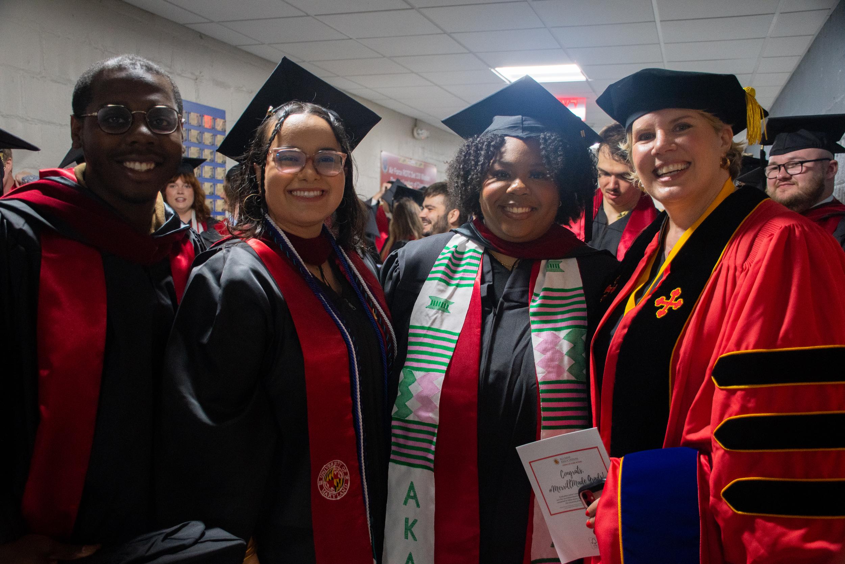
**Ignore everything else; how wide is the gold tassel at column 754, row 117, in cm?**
About 2.8 cm.

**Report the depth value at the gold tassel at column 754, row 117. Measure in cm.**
About 121.2 cm.

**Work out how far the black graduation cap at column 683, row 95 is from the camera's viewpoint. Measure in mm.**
About 1192 mm.

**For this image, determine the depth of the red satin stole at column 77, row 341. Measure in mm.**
About 1108 mm.

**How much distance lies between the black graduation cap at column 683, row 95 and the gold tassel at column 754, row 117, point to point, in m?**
About 0.118 m.

